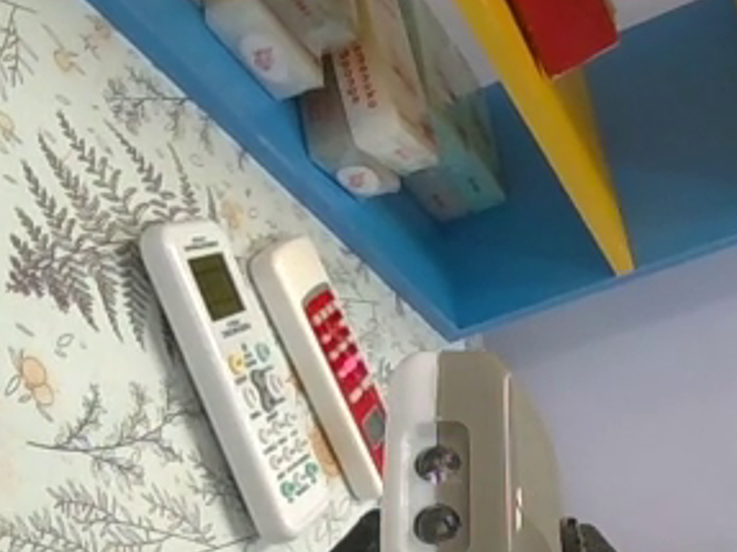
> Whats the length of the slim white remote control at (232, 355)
127 millimeters end to end.
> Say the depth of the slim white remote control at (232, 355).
About 392 millimeters from the camera.
